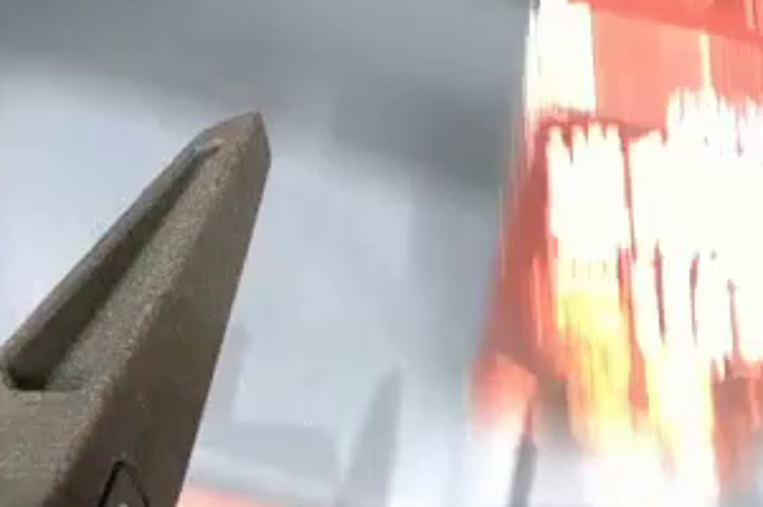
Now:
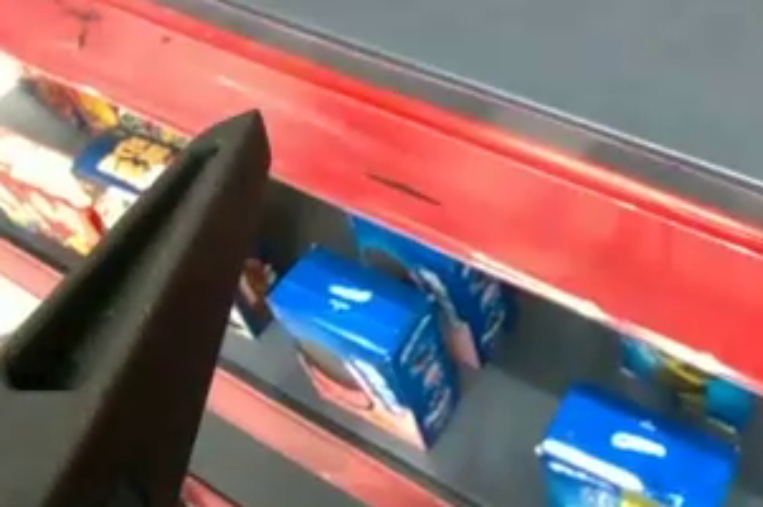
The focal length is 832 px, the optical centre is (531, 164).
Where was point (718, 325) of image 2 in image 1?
out of view
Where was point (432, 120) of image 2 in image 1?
hidden
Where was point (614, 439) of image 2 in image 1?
out of view
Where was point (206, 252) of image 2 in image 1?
on the gripper
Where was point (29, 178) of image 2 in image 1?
out of view
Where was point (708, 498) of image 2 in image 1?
out of view
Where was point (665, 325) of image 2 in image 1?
out of view
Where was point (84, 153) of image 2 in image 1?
out of view
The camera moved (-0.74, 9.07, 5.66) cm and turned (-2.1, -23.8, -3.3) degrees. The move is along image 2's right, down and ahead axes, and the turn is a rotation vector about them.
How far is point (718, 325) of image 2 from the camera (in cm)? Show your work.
Match in image 1: out of view, so can't triangulate
Depth ~ 20.0 cm
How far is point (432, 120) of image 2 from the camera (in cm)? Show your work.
Match in image 1: hidden, so can't triangulate
Depth ~ 21.8 cm
